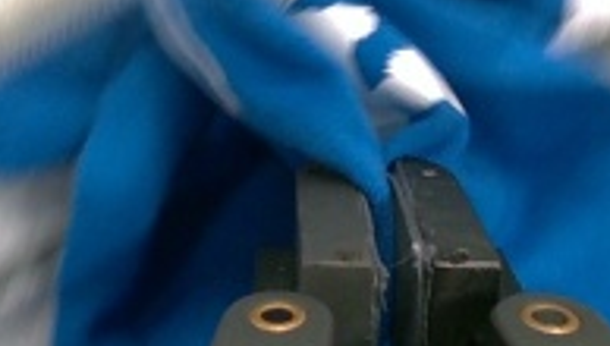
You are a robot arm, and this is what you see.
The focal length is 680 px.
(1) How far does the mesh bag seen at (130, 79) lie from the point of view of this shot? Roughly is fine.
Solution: mesh bag not found
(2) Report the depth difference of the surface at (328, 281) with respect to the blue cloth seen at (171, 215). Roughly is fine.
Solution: -5 cm
